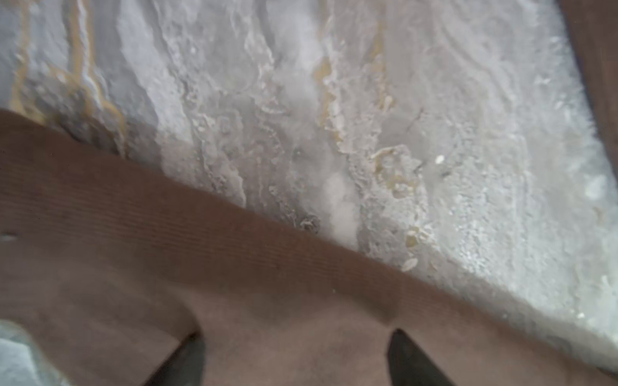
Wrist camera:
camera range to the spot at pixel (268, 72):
3 inches
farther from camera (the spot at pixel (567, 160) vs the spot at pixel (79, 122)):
The spot at pixel (567, 160)
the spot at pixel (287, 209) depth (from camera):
4 inches
